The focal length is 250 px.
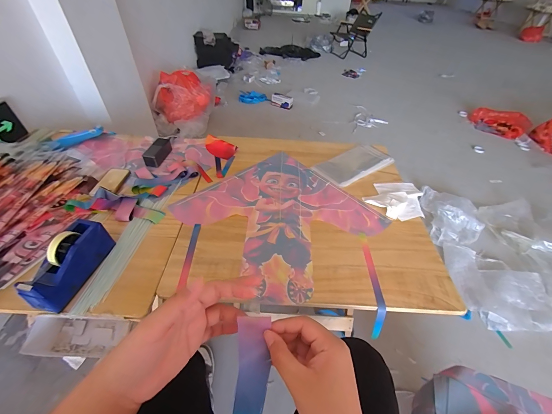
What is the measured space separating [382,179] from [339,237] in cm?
35.0

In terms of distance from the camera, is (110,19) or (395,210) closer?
(395,210)

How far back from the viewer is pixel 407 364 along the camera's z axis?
3.212 feet

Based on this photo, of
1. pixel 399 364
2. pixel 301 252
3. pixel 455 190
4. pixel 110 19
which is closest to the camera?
pixel 301 252

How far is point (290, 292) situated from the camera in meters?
0.634

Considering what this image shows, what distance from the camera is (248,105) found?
2462 mm

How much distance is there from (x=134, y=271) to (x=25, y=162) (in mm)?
549

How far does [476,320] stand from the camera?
109.0 cm

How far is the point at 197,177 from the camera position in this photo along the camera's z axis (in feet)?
3.021

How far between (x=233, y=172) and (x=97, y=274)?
0.528 meters

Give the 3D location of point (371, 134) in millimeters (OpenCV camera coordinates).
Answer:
(821, -623, 2160)

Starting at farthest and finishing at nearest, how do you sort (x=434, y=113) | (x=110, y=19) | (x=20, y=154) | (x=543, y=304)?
1. (x=434, y=113)
2. (x=110, y=19)
3. (x=543, y=304)
4. (x=20, y=154)

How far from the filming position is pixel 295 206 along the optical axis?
2.772ft

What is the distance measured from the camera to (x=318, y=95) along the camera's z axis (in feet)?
8.363

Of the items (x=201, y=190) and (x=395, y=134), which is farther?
(x=395, y=134)

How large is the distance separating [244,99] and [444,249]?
2.104 metres

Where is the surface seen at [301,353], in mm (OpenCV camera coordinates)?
(32, 179, 308)

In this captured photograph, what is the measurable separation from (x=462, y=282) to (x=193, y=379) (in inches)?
49.91

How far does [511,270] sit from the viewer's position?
1.243m

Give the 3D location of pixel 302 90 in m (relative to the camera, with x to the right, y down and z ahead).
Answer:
(0.276, -1.206, 2.615)

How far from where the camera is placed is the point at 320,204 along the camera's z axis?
85.8cm

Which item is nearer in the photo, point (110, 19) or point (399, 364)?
point (399, 364)

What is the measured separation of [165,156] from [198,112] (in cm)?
124.5
